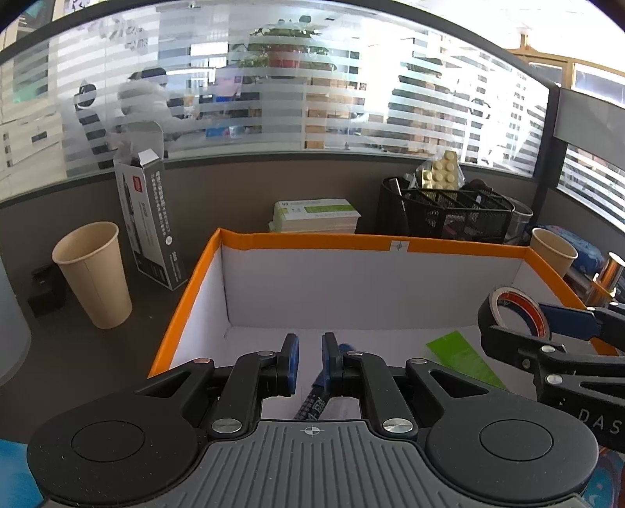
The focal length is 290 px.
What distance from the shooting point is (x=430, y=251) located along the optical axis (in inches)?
8.78

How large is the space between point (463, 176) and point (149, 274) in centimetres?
46.8

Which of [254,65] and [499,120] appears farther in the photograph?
[499,120]

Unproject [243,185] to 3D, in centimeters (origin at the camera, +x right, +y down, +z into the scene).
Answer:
(-8.3, -10.0, 32.9)

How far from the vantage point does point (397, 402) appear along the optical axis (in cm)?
6.8

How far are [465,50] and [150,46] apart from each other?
41.1 cm

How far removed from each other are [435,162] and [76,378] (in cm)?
50.2

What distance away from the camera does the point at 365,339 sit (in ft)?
0.864

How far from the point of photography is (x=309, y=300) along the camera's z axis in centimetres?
24.7

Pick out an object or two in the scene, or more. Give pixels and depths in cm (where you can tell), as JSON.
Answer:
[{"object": "dark carton", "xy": [150, 223], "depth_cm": 25.4}, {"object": "blue marker", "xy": [316, 399]}, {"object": "orange-rimmed white box", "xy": [371, 244], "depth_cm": 21.8}]

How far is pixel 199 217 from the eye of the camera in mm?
334

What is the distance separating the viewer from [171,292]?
11.92 inches

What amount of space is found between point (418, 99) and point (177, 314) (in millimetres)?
378

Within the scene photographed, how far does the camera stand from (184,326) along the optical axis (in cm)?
14.5

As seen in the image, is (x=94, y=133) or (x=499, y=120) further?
(x=499, y=120)

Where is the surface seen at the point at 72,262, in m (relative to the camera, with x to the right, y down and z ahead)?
(-0.207, -0.006, 0.186)

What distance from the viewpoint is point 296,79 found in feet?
0.918
